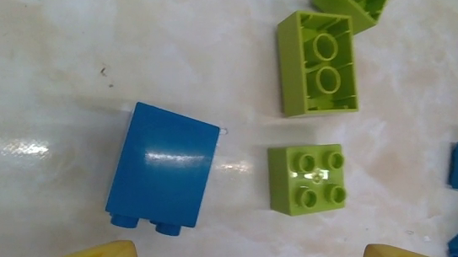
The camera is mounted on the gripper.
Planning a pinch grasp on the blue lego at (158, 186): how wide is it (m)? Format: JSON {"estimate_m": 0.031}
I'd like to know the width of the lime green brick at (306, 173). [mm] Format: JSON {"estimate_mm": 35}
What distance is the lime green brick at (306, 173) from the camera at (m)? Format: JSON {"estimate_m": 0.149}
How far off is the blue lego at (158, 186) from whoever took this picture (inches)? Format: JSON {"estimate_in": 4.6}
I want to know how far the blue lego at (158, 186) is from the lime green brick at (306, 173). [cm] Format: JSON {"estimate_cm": 6.6}
